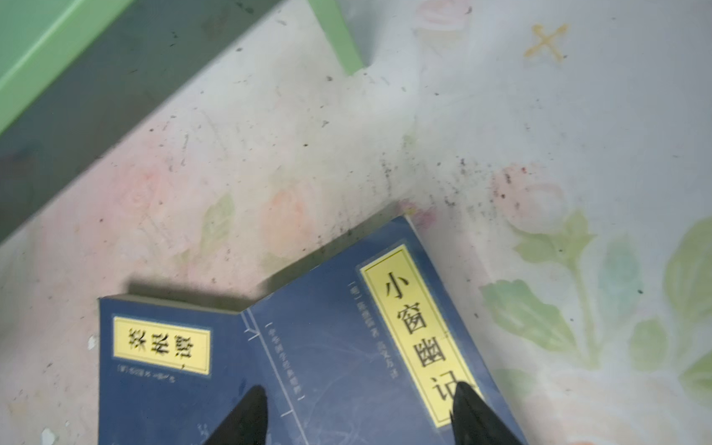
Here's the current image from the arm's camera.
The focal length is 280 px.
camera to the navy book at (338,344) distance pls About 170 mm
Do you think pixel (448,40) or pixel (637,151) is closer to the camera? Pixel (637,151)
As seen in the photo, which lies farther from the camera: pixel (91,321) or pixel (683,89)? Pixel (91,321)
